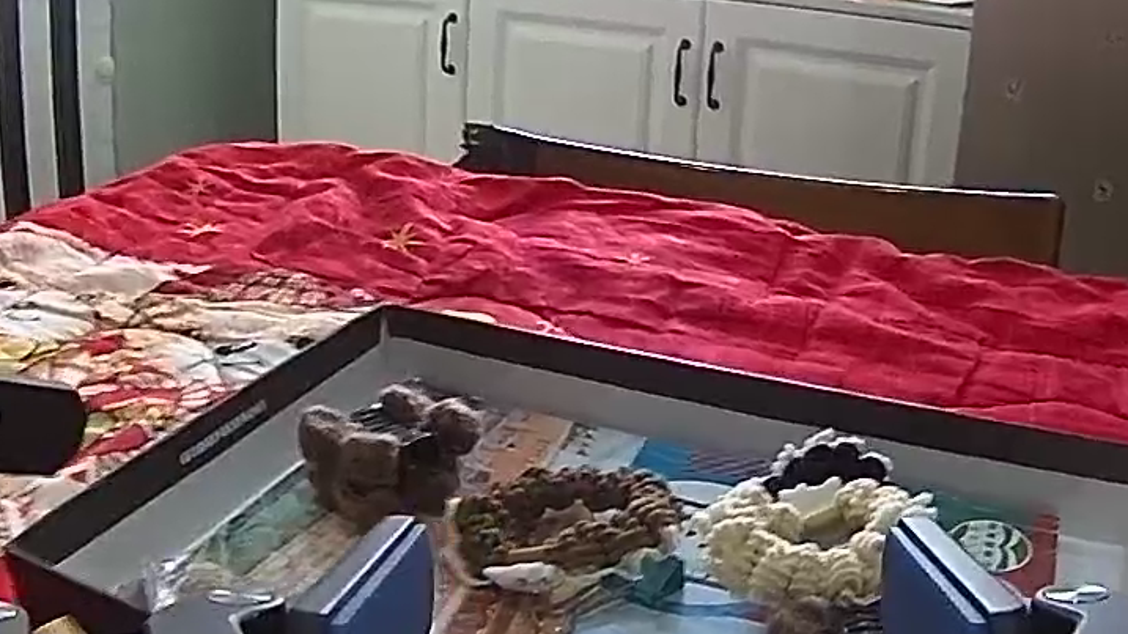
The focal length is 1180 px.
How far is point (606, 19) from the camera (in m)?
1.981
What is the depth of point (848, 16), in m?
1.836
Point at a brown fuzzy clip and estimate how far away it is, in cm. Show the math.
Pixel: (384, 460)
Edges: (307, 467), (478, 440)
Size in pixels = √((478 - 307)² + (467 - 440)²) = 173 px
True size ≈ 5.9 cm
Depth = focal length · true size / size in pixels = 1180 · 5.9 / 173 = 40.2 cm
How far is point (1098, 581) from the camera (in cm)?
36.2
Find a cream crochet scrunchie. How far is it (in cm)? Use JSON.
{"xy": [787, 524], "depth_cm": 34.6}
